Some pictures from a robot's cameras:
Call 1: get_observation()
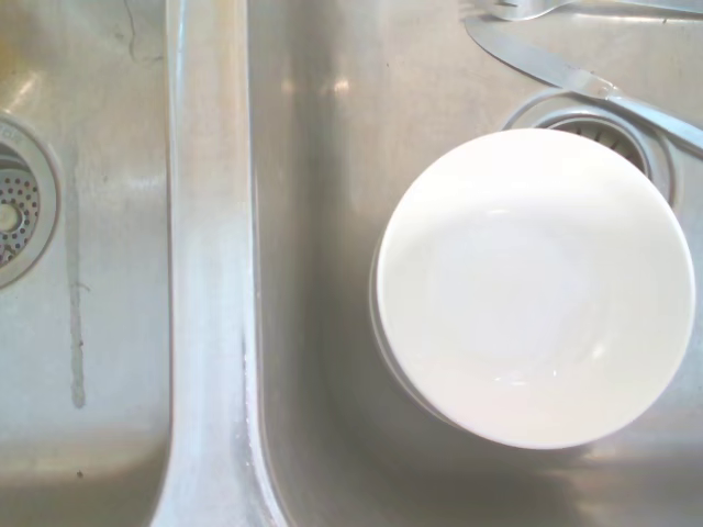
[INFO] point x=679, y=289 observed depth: 32cm
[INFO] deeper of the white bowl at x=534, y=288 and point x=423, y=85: point x=423, y=85
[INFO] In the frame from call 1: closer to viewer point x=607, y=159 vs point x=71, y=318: point x=607, y=159
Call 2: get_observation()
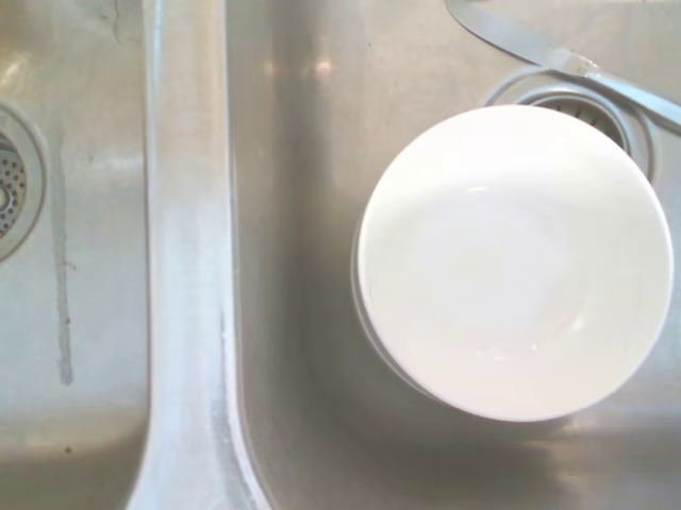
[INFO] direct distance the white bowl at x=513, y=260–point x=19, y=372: 30cm
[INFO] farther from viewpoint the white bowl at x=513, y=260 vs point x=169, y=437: the white bowl at x=513, y=260
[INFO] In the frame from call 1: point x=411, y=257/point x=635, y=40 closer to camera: point x=411, y=257
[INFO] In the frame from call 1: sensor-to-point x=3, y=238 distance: 41cm
